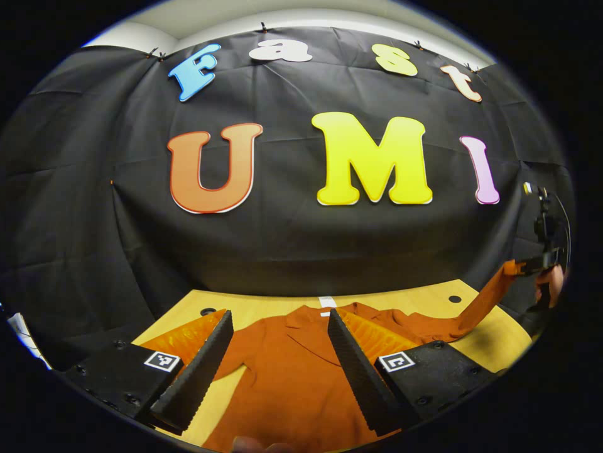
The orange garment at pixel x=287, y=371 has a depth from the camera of 0.304 m.
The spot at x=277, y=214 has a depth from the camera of 0.541 m.
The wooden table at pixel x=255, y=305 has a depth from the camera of 0.584 m.
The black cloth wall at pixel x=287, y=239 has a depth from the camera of 0.554 m.
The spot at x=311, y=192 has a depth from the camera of 0.531 m.
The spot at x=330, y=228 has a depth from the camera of 0.540 m.
